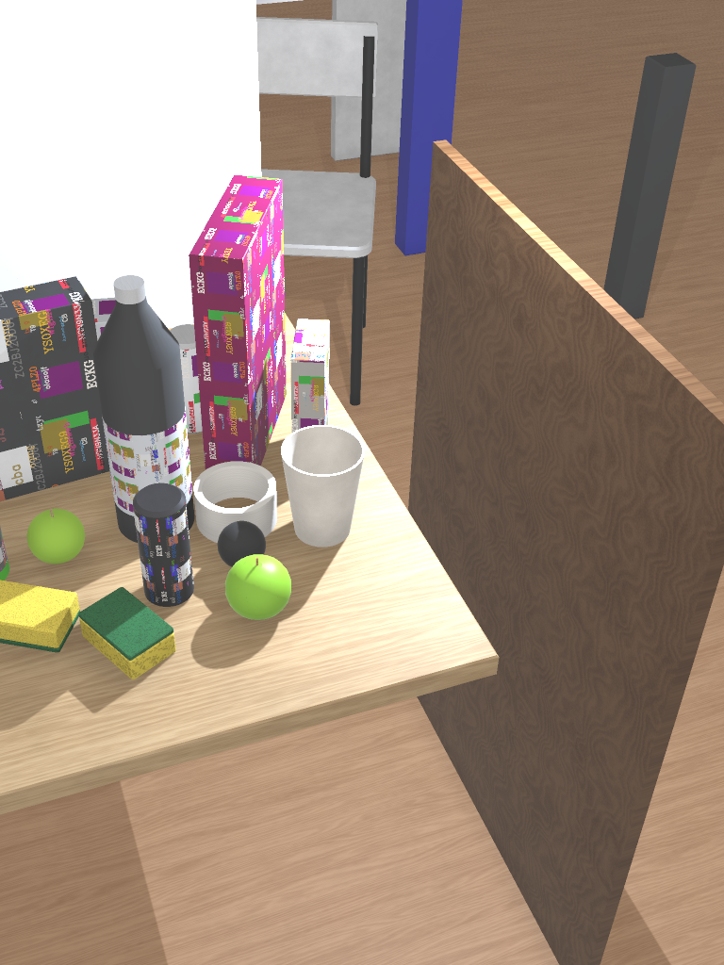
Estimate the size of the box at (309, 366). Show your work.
Actual size ≈ 12.4 cm
Edges: (309, 425), (310, 320)
Apparent size = √((310 − 309)² + (425 − 320)²) = 105 px
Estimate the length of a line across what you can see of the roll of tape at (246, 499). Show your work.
Actual size ≈ 8.9 cm
Edges: (195, 504), (275, 497)
Apparent size = √((275 − 195)² + (504 − 497)²) = 80 px
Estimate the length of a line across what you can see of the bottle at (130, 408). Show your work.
Actual size ≈ 8.5 cm
Edges: (102, 413), (183, 401)
Apparent size = √((183 − 102)² + (413 − 401)²) = 82 px
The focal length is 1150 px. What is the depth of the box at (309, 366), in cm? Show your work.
Distance from the camera = focal length × actual size ÷ apparent size = 1150 × 12.4 ÷ 105 = 135.8 cm
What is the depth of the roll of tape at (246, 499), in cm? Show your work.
Distance from the camera = focal length × actual size ÷ apparent size = 1150 × 8.9 ÷ 80 = 127.9 cm
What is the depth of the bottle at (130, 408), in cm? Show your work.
Distance from the camera = focal length × actual size ÷ apparent size = 1150 × 8.5 ÷ 82 = 119.2 cm
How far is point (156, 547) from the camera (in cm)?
116.9
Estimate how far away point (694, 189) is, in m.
4.080
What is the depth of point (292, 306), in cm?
339.5
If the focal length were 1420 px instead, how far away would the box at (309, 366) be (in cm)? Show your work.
Distance from the camera = focal length × actual size ÷ apparent size = 1420 × 12.4 ÷ 105 = 167.7 cm
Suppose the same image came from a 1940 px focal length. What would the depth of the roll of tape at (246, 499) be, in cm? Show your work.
Distance from the camera = focal length × actual size ÷ apparent size = 1940 × 8.9 ÷ 80 = 215.8 cm
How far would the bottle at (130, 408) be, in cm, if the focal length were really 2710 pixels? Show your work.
Distance from the camera = focal length × actual size ÷ apparent size = 2710 × 8.5 ÷ 82 = 280.9 cm
